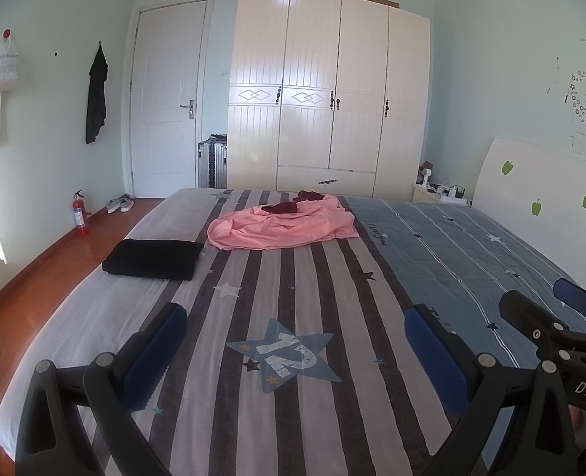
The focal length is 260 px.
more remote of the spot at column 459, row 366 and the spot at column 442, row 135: The spot at column 442, row 135.
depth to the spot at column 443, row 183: 1.98 m.
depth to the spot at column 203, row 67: 1.98 m.
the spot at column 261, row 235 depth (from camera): 0.89 m.
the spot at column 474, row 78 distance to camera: 1.44 m.
